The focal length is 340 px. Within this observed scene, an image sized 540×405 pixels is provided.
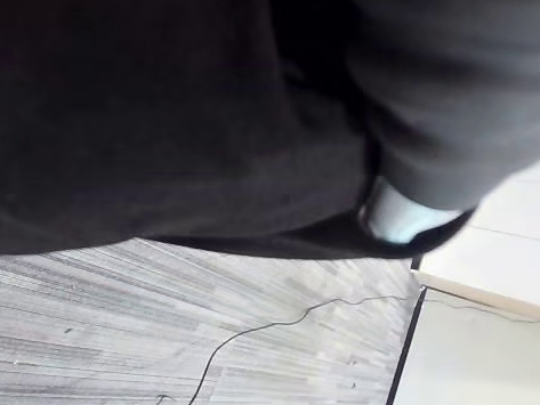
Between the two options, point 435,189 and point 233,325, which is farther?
point 233,325

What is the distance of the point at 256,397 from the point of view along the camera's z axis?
1.319m

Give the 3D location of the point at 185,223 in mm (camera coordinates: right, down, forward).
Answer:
(-17, 4, 73)

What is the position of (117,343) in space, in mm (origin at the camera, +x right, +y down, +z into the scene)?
(-333, 310, 813)

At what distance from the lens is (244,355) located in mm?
1204

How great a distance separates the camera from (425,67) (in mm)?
51

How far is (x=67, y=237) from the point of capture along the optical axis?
69 millimetres

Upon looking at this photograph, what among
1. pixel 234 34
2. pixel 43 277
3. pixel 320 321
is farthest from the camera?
pixel 320 321

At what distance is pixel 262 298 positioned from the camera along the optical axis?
122.4cm

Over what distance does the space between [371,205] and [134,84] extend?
0.181 ft

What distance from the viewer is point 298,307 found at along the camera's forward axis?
1.464m

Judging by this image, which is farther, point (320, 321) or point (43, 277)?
point (320, 321)

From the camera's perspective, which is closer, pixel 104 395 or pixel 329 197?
pixel 329 197

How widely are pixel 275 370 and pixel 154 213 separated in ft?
4.888

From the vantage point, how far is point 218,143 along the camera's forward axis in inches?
2.26

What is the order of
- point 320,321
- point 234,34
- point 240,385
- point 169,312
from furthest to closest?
1. point 320,321
2. point 240,385
3. point 169,312
4. point 234,34

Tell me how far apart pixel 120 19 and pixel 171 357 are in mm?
1018

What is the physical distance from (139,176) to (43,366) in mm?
808

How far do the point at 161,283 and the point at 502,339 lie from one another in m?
2.211

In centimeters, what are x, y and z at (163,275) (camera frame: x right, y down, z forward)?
(-25.3, 17.5, 86.9)

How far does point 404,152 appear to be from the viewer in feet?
0.208

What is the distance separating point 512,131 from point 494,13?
2.5 centimetres

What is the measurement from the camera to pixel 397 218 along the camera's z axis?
0.079 m
